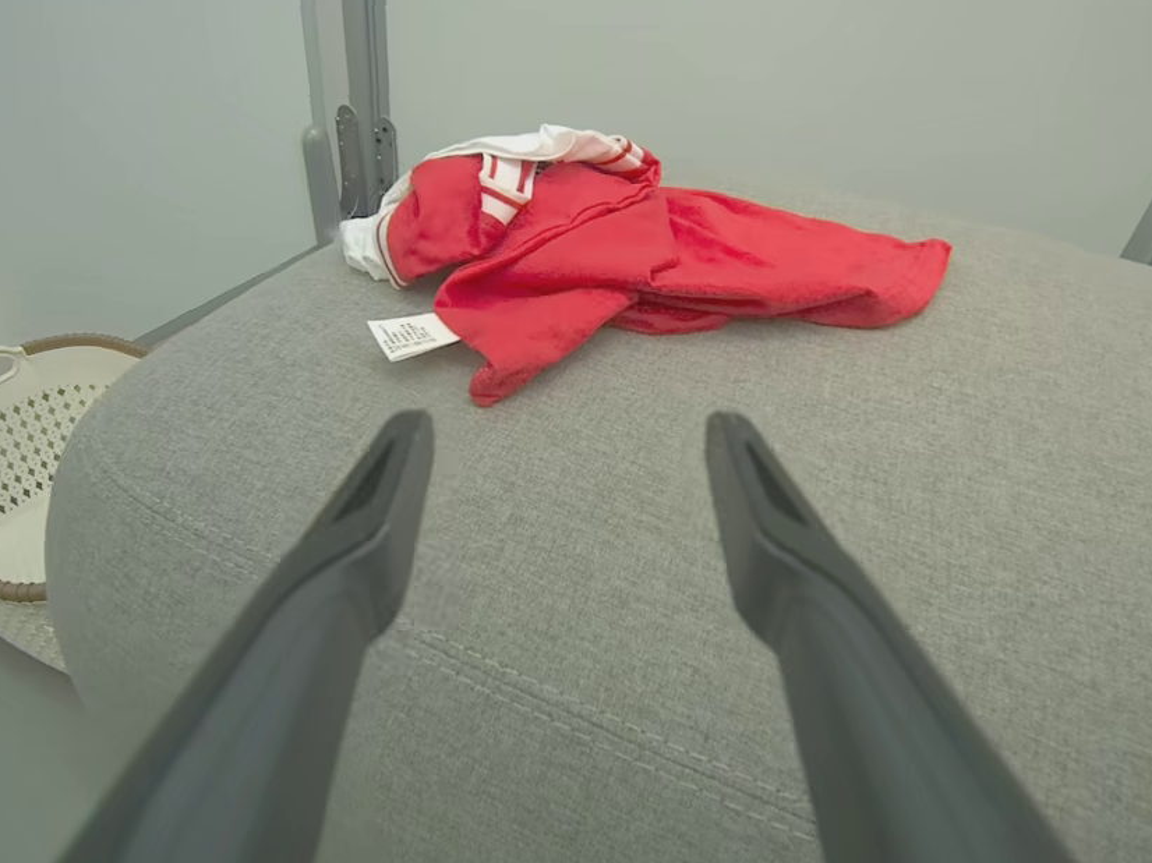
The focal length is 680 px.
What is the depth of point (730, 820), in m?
0.173
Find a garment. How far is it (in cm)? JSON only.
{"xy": [582, 248], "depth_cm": 30.5}
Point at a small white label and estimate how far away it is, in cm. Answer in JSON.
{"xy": [409, 336], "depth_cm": 27.1}
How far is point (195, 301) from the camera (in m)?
0.759
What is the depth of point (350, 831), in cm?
21.4
